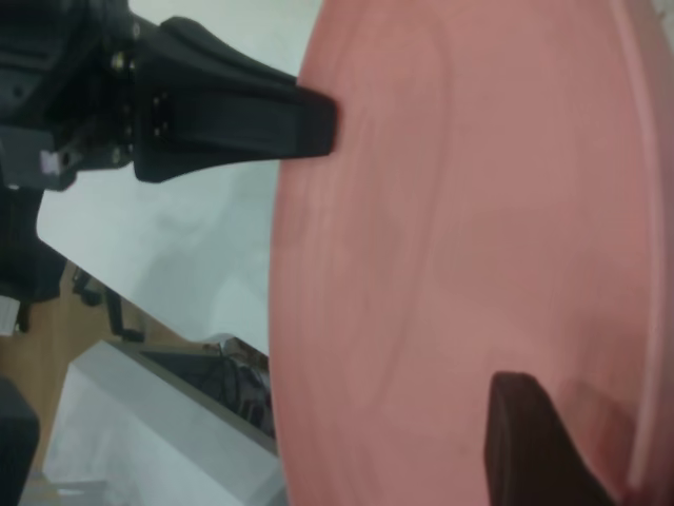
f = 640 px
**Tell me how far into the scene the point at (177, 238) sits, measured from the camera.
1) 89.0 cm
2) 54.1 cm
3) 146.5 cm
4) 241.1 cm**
2

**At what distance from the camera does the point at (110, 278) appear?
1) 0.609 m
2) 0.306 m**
1

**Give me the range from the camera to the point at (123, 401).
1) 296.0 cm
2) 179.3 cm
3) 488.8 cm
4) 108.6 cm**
4

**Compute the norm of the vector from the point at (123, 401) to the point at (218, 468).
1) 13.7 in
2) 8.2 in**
2

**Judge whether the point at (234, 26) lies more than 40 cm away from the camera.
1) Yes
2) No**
1

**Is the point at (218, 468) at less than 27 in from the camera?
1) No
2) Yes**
1

